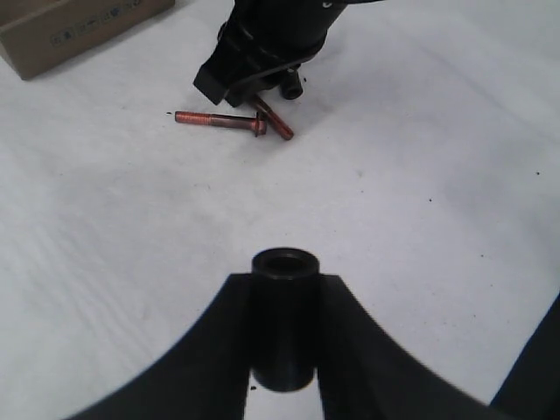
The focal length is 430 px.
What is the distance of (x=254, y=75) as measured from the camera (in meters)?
0.263

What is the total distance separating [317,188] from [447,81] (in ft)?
0.581

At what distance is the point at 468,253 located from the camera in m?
0.334

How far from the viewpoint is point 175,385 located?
6.7cm

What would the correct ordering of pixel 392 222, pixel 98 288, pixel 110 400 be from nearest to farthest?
pixel 110 400
pixel 98 288
pixel 392 222

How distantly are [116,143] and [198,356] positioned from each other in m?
0.288

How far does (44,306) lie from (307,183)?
20.0cm

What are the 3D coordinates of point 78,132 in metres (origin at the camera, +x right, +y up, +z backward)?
(-0.154, 0.045, -0.332)

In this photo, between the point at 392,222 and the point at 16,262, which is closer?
the point at 16,262

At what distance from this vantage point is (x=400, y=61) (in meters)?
0.414

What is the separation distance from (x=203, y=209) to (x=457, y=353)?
20.5 centimetres

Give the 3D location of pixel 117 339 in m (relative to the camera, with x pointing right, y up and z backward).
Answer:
(-0.102, -0.093, -0.274)

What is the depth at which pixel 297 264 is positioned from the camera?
11.2cm

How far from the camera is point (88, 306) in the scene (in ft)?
0.918

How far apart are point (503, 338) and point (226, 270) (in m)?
0.202

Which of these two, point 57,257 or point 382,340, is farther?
point 57,257

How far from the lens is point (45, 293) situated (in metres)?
0.279

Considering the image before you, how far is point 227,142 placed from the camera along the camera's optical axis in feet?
1.141

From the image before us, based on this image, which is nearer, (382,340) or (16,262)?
(382,340)

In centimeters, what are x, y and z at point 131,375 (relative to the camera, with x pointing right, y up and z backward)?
(-9.1, -11.3, -26.6)

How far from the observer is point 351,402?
71 mm

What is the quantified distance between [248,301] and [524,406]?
28.0cm

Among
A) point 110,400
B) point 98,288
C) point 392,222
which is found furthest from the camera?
point 392,222
